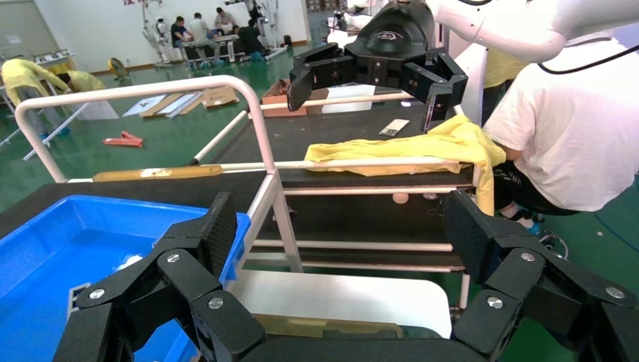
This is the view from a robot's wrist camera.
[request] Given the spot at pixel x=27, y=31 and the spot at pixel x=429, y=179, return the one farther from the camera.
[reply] The spot at pixel x=27, y=31 lies farther out.
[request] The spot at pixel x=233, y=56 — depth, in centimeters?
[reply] About 567.8 cm.
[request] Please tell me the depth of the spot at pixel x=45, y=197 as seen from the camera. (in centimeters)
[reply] Maybe 83.3 cm.
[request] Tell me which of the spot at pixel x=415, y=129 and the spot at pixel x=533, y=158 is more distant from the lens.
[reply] Looks like the spot at pixel x=415, y=129.
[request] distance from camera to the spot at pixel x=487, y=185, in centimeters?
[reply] It's roughly 108.3 cm from the lens.
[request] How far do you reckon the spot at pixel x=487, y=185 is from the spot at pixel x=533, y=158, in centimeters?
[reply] I get 20.5 cm.
